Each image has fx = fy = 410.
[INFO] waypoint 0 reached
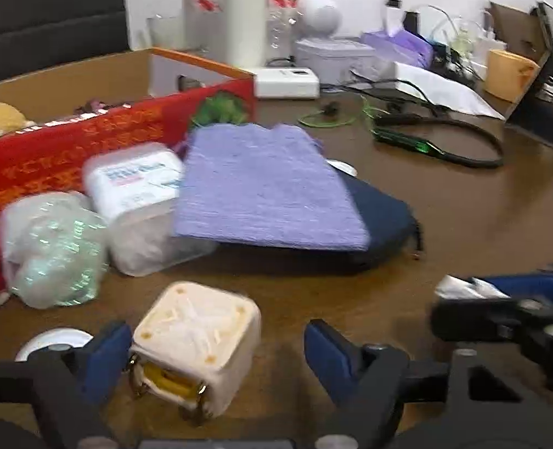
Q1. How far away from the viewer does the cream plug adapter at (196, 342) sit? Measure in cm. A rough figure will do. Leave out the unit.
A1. 14

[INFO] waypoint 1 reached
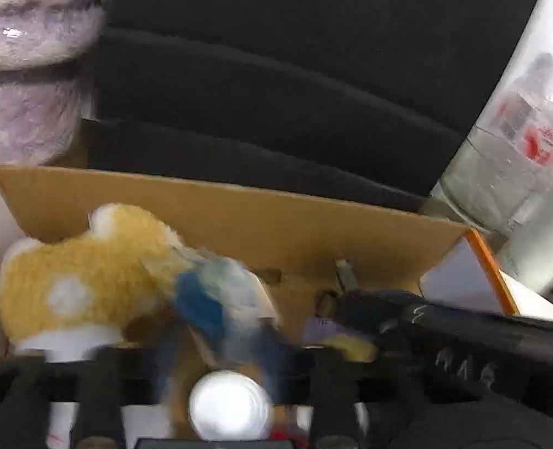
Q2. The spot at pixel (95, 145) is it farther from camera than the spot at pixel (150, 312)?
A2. yes

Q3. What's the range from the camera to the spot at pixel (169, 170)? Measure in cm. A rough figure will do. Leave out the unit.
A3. 28

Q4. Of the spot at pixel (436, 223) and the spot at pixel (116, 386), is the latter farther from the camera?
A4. no

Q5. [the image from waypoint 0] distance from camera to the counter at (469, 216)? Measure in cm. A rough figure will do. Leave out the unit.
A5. 29

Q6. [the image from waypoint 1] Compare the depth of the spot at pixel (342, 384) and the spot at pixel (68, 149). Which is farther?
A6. spot at pixel (68, 149)

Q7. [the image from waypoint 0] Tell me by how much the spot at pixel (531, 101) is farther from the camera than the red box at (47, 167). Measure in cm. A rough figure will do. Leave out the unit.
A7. 21

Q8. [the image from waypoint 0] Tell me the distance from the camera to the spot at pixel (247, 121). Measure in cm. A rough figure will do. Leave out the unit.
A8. 34

